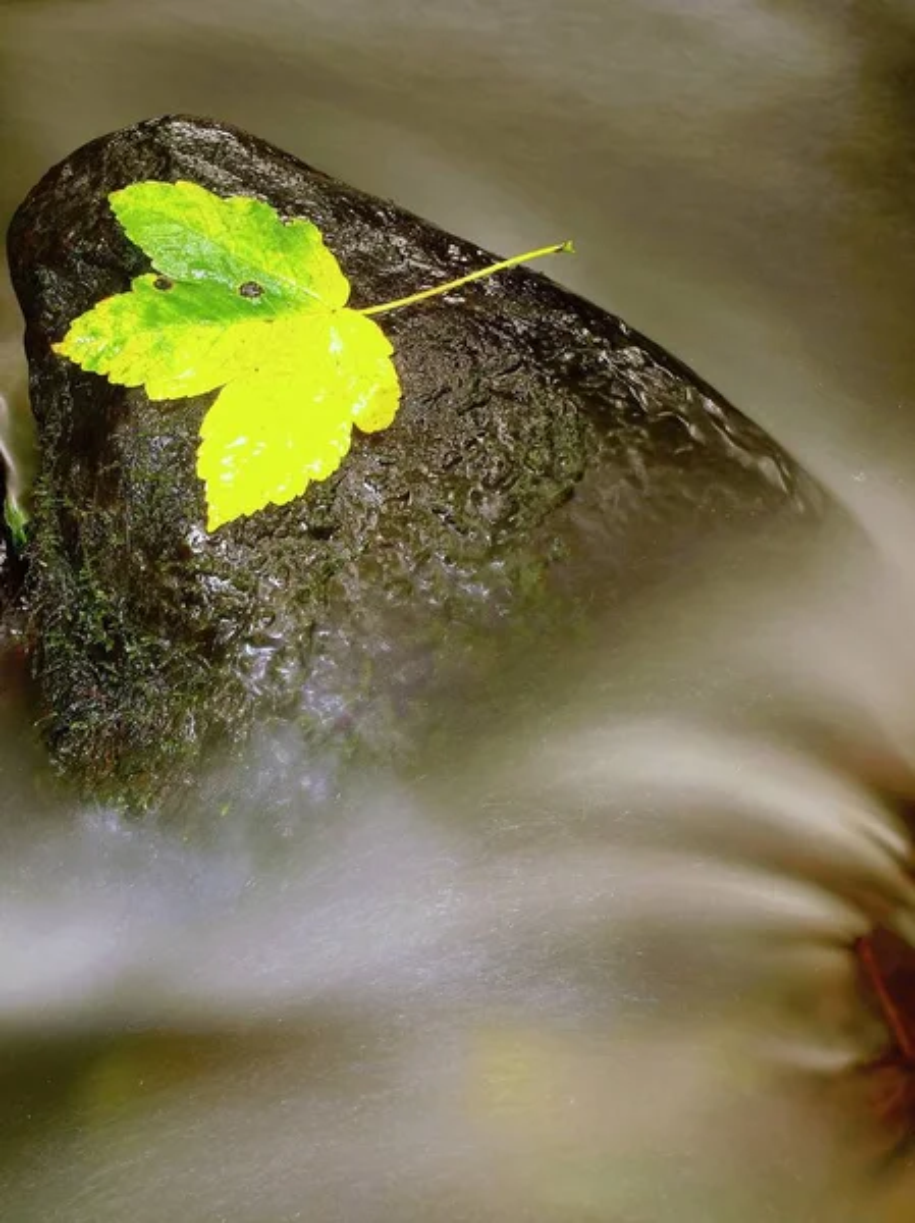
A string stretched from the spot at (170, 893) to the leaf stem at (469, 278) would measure 18.2 centimetres.
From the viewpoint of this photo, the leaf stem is 47.0 centimetres away.
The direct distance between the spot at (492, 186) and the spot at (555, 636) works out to 25.6 centimetres.
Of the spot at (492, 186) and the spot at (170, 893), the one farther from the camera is the spot at (492, 186).
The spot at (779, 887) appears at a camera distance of 42.1 centimetres.
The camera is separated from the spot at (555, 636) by 44.2 centimetres.
